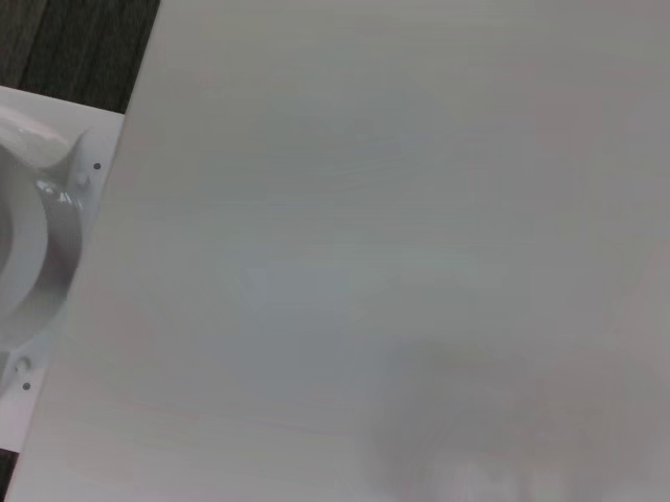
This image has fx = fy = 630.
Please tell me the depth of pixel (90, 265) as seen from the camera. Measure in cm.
Approximately 21.4 cm.
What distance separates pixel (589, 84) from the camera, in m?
Approximately 0.228 m.
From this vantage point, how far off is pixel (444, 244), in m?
Approximately 0.217 m.
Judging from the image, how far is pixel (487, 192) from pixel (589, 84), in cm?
Approximately 5.5 cm.
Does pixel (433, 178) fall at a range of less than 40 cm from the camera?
Yes.
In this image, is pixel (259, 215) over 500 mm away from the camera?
No.
